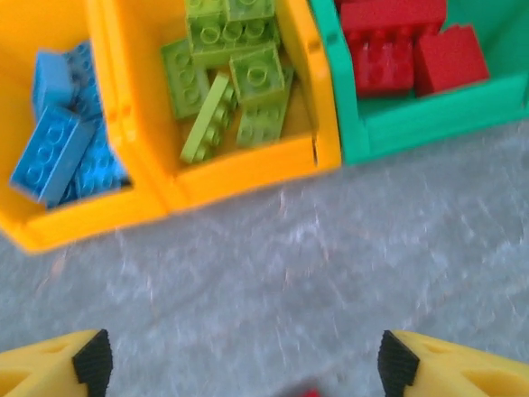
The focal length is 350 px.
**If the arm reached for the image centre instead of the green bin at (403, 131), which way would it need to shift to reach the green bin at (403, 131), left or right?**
right

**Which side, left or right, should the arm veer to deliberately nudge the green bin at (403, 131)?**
right

